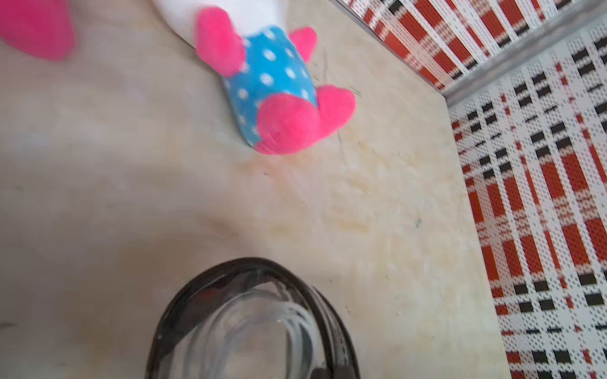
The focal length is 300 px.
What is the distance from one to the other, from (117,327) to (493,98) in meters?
0.753

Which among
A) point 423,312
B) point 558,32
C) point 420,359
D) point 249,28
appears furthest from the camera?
point 558,32

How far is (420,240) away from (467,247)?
0.485 ft

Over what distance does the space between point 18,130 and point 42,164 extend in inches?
0.82

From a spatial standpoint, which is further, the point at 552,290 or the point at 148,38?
the point at 552,290

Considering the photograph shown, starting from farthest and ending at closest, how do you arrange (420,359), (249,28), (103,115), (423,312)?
(423,312) > (420,359) > (249,28) > (103,115)

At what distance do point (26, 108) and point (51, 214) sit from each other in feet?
0.200

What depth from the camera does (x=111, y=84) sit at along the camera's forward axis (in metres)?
0.229

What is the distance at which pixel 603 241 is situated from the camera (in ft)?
1.479

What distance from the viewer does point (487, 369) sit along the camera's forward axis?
41.1 centimetres

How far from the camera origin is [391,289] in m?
0.337

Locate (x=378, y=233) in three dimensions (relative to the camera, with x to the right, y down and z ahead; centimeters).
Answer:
(9.1, 5.0, 35.7)

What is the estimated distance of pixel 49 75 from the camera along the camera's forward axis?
20.8 cm

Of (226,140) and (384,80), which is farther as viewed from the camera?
(384,80)

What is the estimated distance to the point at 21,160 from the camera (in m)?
0.183

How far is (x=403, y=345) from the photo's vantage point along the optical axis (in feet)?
1.041

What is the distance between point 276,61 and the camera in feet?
0.795

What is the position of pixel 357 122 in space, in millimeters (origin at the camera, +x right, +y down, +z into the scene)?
(74, -82, 409)

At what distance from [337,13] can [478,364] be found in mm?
527

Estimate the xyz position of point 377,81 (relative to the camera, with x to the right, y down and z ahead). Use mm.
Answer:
(120, -158, 485)

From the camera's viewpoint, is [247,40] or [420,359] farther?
[420,359]

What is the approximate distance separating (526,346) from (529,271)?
0.420 ft

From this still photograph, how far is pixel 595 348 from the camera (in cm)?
42.8
